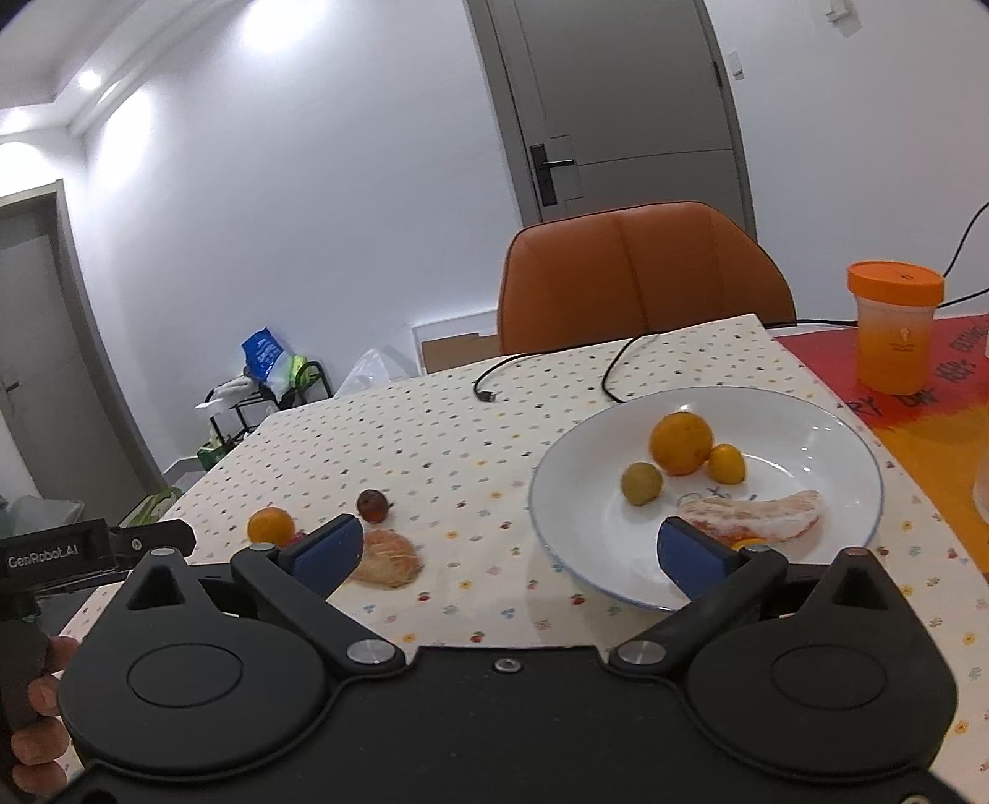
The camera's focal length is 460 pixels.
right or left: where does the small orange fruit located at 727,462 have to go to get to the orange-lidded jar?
right
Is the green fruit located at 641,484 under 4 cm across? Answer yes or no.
Yes.
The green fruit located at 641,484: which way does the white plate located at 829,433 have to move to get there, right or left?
left
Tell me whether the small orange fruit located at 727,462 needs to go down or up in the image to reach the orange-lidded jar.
up
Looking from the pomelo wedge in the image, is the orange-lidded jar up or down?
up
